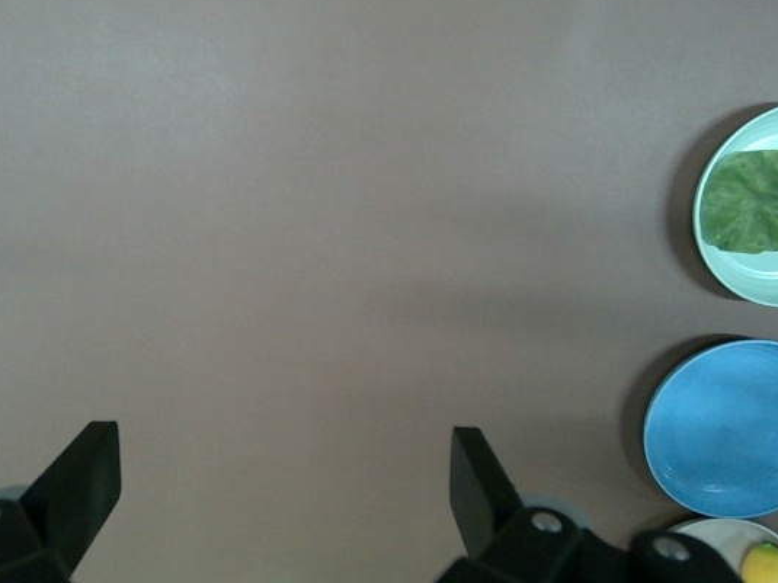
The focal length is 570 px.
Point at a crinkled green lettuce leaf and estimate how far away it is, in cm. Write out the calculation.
Position in the image: (742, 198)
Edge pixels: (740, 153), (740, 252)
Size in the image = 252 − 153 = 99 px
True size ≈ 9.8 cm
Depth = focal length × true size ÷ size in the image = 570 × 9.8 ÷ 99 = 56.4 cm
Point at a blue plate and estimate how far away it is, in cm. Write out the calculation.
Position in the image: (713, 431)
Edge pixels: (713, 348), (713, 515)
Size in the image = 515 − 348 = 167 px
True size ≈ 18.2 cm
Depth = focal length × true size ÷ size in the image = 570 × 18.2 ÷ 167 = 62.1 cm
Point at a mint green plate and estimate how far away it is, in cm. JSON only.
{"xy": [751, 276], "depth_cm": 56.2}
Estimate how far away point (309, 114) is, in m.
0.550
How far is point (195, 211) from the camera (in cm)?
57.0
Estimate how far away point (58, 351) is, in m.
0.600
